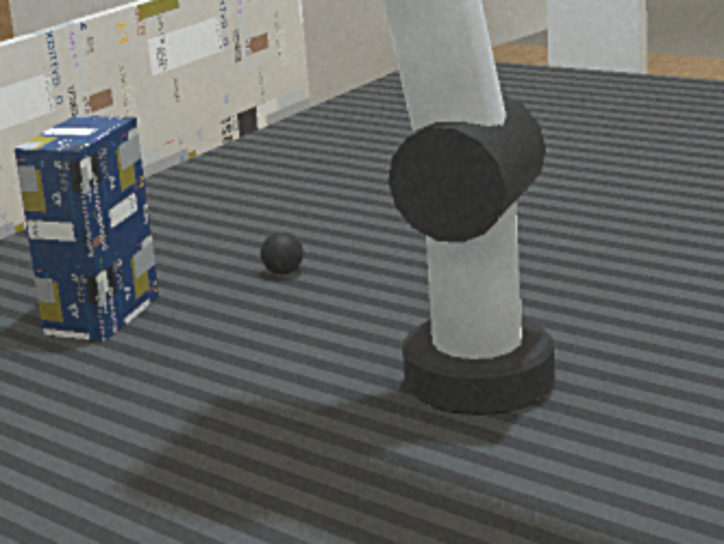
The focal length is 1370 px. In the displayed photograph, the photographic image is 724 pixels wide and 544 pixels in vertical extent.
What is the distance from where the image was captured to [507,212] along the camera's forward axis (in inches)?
38.26

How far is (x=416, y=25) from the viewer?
92.1cm

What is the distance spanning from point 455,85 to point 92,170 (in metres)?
0.336

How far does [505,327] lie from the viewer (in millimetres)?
1000

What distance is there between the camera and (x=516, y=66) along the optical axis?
1903 mm

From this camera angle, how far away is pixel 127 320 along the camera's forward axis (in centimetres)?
118.1

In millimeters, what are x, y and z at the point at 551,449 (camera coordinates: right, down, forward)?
(125, 118, 950)

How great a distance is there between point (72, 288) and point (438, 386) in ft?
1.101

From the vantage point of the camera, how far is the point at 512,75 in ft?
6.107

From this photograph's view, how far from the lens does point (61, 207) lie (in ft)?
3.648

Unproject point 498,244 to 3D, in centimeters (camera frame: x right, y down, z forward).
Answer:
(9.4, -1.9, 97.4)

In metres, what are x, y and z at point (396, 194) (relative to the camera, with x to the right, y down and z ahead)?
(0.024, -0.054, 0.960)

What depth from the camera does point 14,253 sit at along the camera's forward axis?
4.468 ft

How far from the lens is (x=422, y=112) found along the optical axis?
37.19 inches
